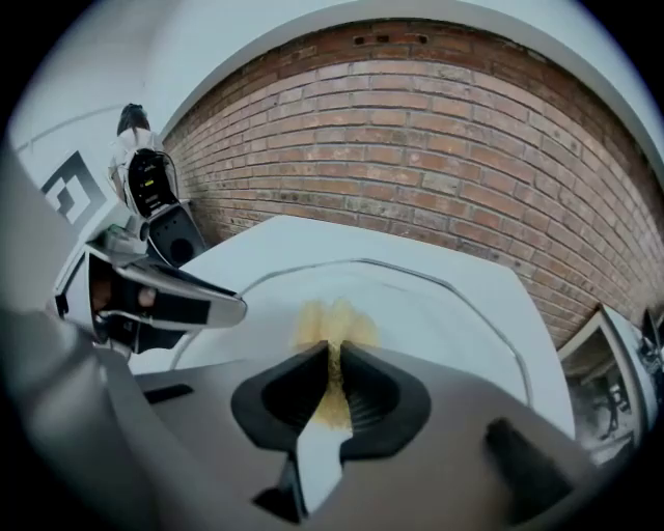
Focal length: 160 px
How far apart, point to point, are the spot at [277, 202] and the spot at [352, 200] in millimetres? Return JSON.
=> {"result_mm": 374}
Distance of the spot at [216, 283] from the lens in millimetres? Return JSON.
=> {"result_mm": 262}
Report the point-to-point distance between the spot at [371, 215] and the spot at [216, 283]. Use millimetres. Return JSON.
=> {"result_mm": 509}
